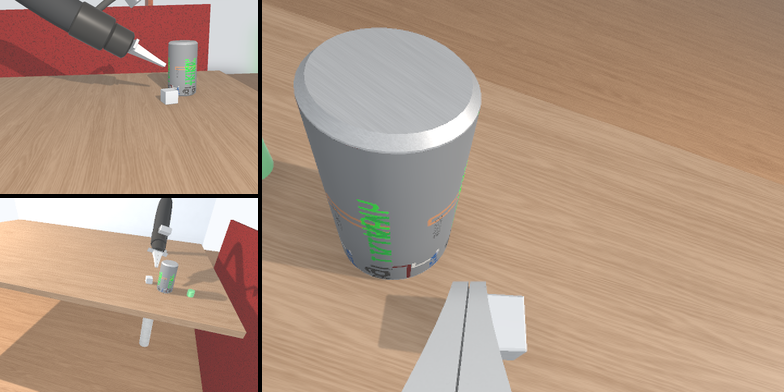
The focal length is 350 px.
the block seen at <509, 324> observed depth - 178 mm
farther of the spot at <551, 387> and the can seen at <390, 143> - the spot at <551, 387>
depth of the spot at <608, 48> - 2248 mm
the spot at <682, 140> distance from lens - 1903 mm
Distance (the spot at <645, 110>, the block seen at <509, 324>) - 1985 mm
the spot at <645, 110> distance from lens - 1966 mm
